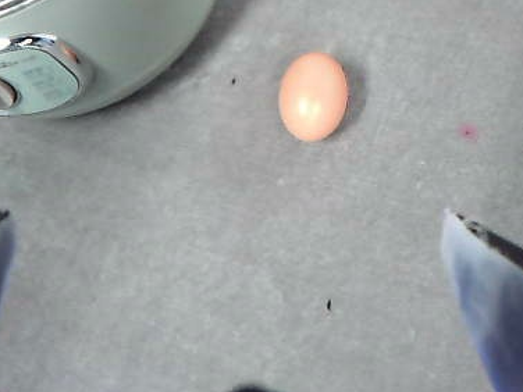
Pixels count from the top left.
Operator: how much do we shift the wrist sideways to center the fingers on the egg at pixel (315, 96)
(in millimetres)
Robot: right: 44 millimetres
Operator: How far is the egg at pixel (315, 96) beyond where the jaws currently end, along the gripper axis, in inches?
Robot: 9.4 inches
